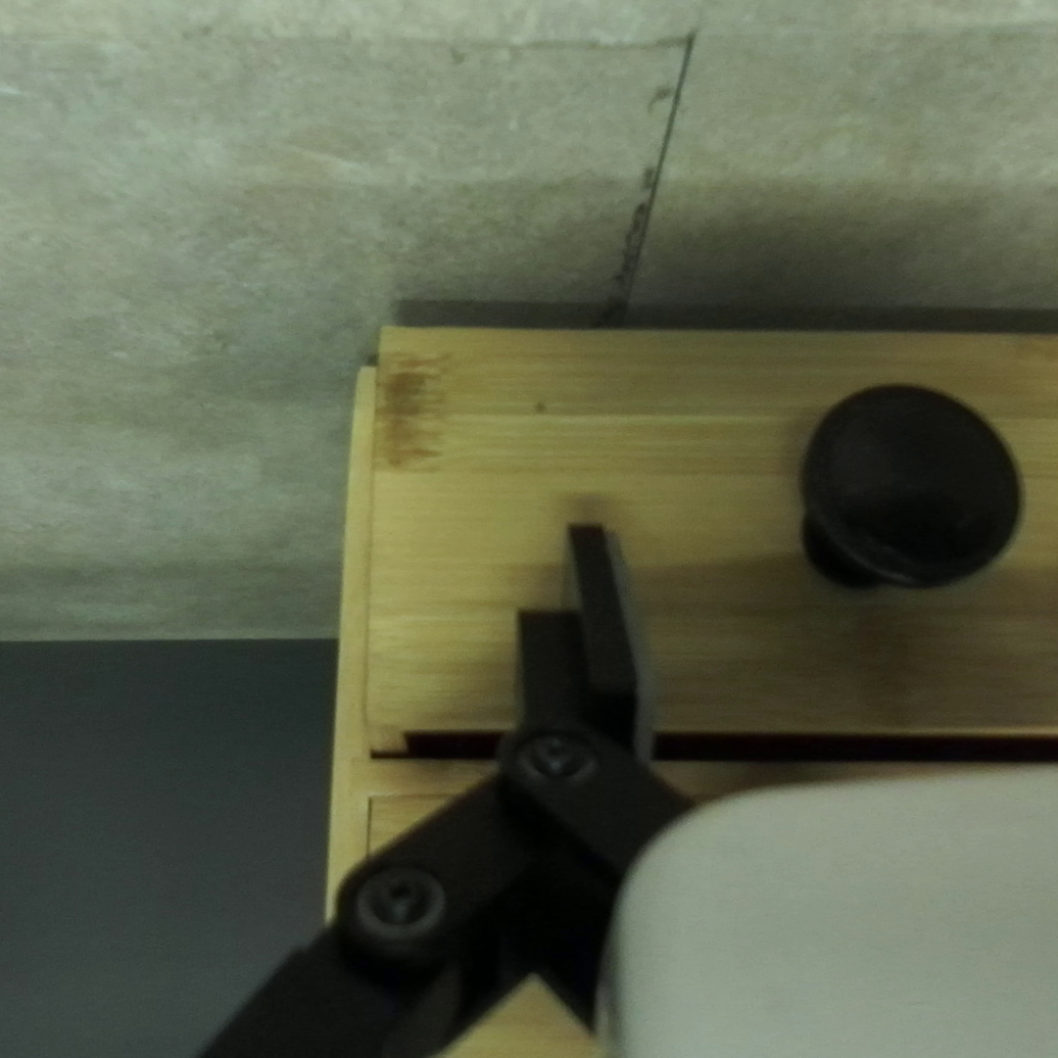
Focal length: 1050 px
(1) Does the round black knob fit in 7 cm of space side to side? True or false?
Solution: true
